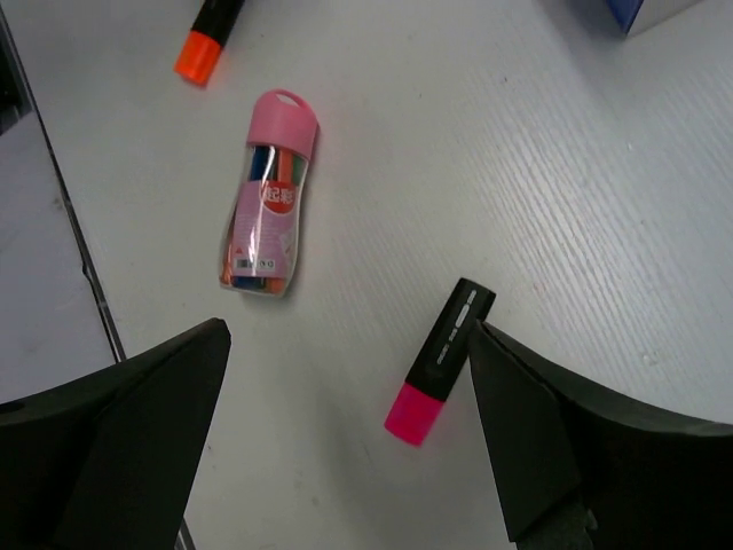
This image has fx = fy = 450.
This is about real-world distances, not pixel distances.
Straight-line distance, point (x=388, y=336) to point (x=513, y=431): nineteen centimetres.
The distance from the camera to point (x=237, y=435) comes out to thirty-two centimetres.
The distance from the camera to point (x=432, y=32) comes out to twenty-nine centimetres.
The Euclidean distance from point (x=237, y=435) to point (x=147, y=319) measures twelve centimetres.
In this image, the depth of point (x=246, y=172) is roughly twenty-eight centimetres.
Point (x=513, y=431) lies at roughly eleven centimetres from the camera.
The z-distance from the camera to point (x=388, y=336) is twenty-nine centimetres.
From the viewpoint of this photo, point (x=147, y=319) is thirty-five centimetres away.
